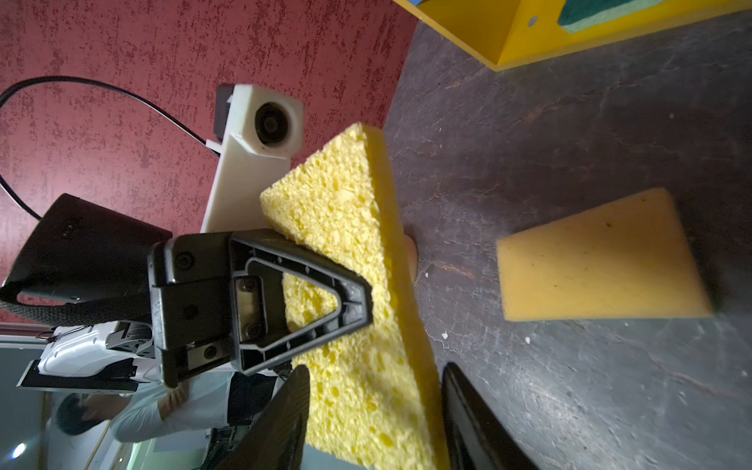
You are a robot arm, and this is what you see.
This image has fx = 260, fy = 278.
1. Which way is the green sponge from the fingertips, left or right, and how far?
17.8 cm right
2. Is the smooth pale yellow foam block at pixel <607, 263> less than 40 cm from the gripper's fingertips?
Yes
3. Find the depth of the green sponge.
21.3 cm
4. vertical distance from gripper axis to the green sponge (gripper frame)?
13.5 cm up
